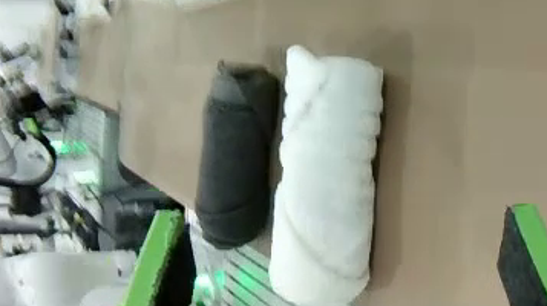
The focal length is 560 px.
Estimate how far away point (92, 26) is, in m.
2.698
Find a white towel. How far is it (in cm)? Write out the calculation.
Location: (333, 106)
Opposite edges: (283, 174), (373, 182)
Apparent span = √((373 − 283)² + (182 − 174)²) = 90 px
Real span ≈ 7.4 cm
Distance = focal length × real span / apparent span = 560 × 7.4 / 90 = 46.0 cm
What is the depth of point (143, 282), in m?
0.114
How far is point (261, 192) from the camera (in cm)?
59.7
